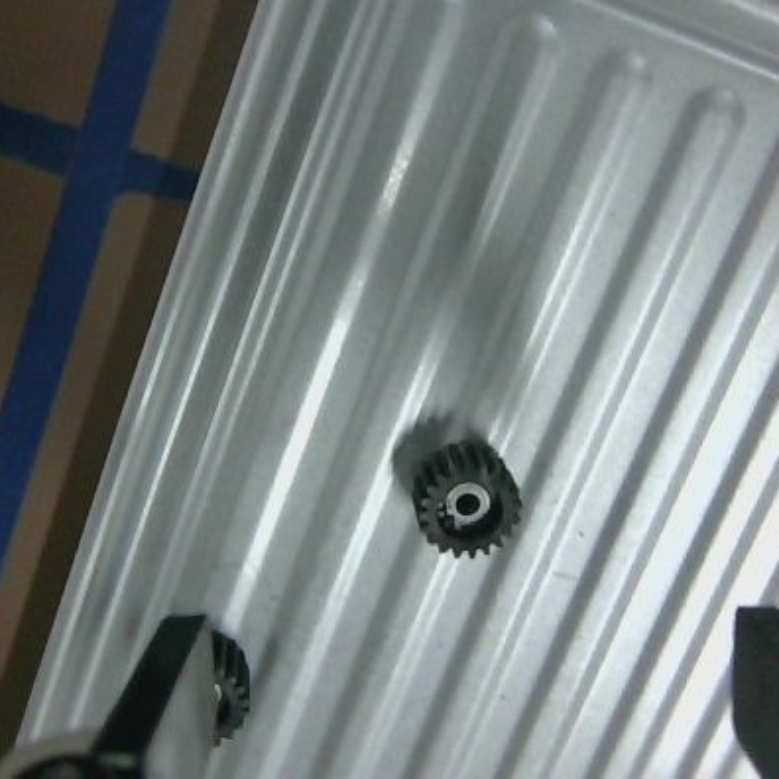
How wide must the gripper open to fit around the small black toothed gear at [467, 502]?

about 0.020 m

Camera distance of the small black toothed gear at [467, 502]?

about 0.188 m

